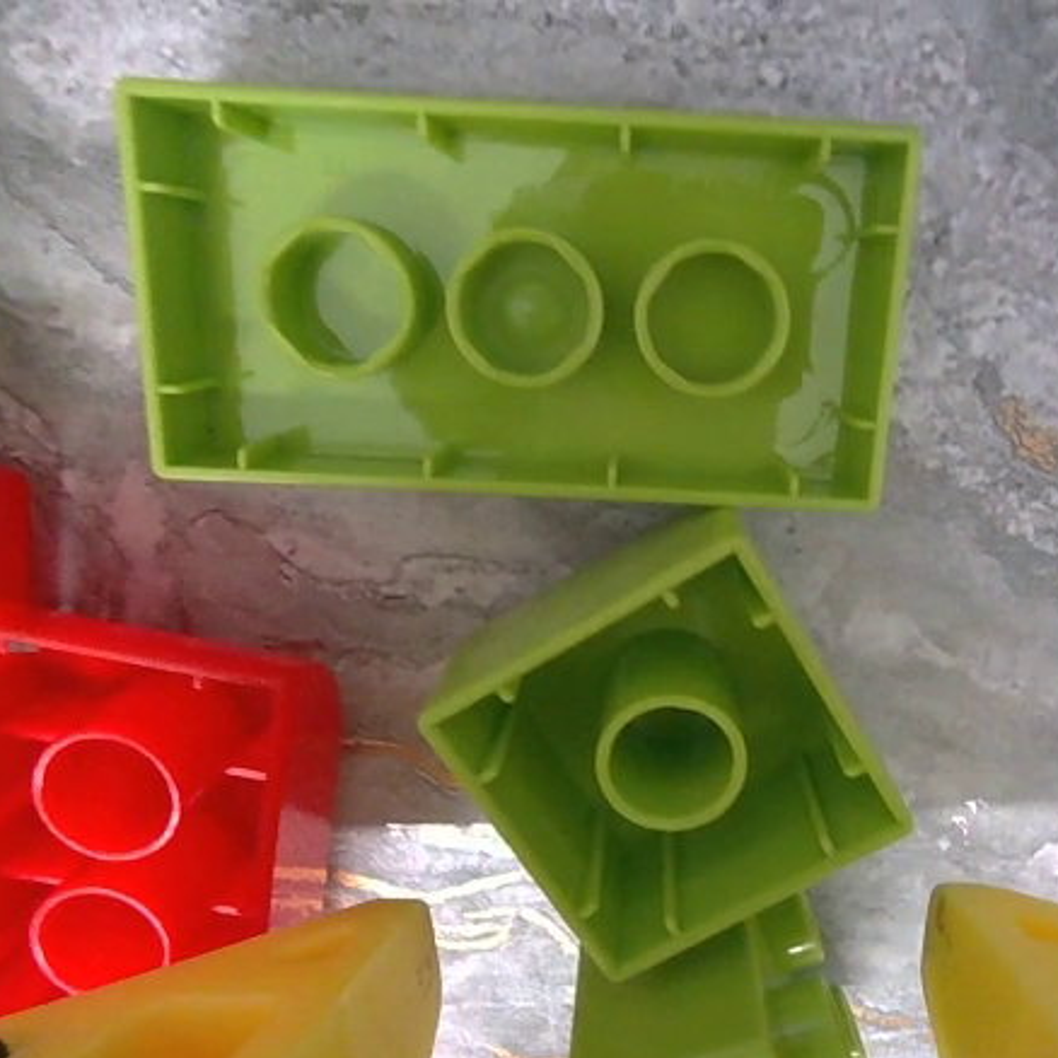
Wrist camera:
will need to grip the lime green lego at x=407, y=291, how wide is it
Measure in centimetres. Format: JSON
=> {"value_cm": 3.2}
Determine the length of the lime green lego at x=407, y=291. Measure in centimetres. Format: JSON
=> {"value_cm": 6.3}
